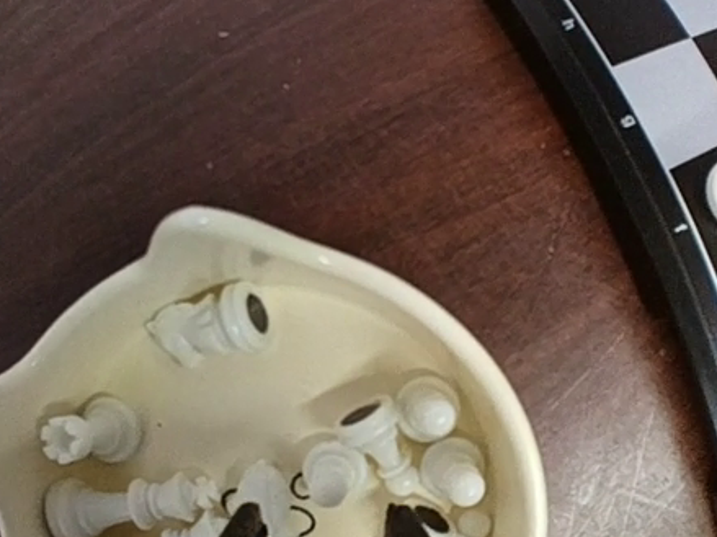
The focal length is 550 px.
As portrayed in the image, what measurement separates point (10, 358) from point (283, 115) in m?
0.12

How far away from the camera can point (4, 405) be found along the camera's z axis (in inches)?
4.00

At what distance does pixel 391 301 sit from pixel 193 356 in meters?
0.06

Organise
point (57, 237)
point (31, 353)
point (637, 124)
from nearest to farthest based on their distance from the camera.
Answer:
point (31, 353) < point (637, 124) < point (57, 237)

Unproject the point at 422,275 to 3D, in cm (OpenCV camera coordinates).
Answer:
(1.7, 0.2, 14.6)

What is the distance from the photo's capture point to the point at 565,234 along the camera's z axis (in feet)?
0.47

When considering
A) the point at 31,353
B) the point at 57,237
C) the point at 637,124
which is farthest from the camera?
the point at 57,237

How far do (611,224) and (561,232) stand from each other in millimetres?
15

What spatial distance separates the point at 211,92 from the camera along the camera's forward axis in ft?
0.51

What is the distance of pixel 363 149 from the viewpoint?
0.496 ft

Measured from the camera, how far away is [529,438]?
10.2 cm

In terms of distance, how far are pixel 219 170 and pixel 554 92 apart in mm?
98

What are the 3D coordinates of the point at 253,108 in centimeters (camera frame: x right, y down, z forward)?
(-3.1, -4.7, 15.5)

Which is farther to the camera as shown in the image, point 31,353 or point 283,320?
point 283,320

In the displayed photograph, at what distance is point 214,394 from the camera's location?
0.13 metres

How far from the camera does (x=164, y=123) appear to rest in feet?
0.51

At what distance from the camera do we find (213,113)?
0.510 feet

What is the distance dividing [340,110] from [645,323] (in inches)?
4.18

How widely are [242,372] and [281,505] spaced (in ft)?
0.11

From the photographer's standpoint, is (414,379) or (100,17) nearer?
(414,379)

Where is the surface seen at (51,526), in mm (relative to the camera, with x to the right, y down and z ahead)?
(-77, 67, 115)

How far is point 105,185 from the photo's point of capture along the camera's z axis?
155 millimetres

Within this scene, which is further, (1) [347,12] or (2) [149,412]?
(1) [347,12]
